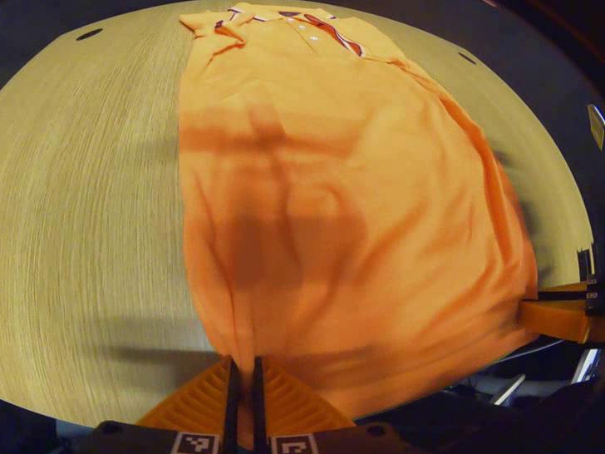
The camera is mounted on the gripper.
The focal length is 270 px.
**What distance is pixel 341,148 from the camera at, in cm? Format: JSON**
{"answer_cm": 20}

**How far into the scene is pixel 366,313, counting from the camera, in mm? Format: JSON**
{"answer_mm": 158}

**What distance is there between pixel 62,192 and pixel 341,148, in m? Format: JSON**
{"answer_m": 0.22}

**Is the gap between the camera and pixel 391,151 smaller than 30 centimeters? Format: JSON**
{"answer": true}

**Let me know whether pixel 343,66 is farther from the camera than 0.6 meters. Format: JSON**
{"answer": false}

